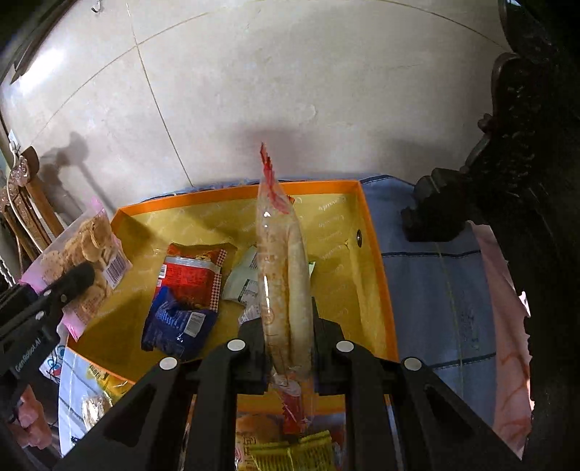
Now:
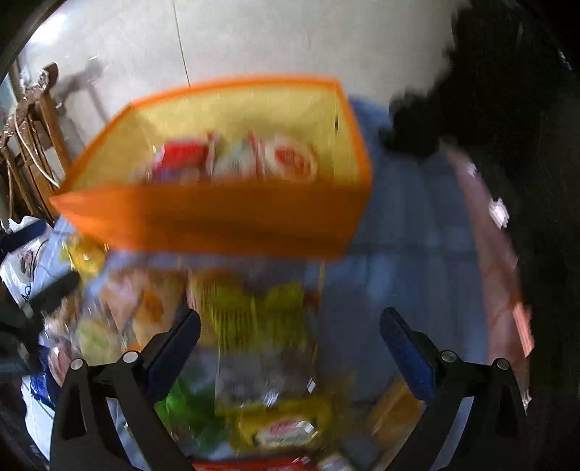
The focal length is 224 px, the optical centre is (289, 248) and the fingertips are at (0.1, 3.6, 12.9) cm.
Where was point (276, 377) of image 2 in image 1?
out of view
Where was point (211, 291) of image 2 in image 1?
[251, 444]
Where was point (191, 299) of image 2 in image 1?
[234, 447]
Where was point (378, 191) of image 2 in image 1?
[403, 294]
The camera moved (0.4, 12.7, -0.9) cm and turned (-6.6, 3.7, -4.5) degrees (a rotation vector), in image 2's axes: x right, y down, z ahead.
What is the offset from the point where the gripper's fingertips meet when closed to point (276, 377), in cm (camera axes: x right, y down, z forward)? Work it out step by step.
Same point in image 1: out of view, so can't triangulate
Depth by eye ≈ 13.9 cm
Right of the camera ≈ -0.9 cm
Down from the camera ≈ 9.2 cm
Offset = (right, down, depth) − fingertips = (-0.9, 9.2, 13.9) − (0.1, 3.6, 12.9) = (-1.0, 5.6, 1.0) cm
Would closing now pinch that exact spot? no
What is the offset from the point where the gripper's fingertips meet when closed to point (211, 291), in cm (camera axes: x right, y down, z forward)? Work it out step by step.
Same point in image 1: (251, 444)
Lens distortion: too large to triangulate
Depth by eye ≈ 17.0 cm
Right of the camera ≈ -6.2 cm
Down from the camera ≈ 3.5 cm
Offset = (right, down, depth) − fingertips = (-6.2, 3.5, 17.0) − (0.1, 3.6, 12.9) = (-6.3, -0.1, 4.1) cm
Would closing now pinch that exact spot? no
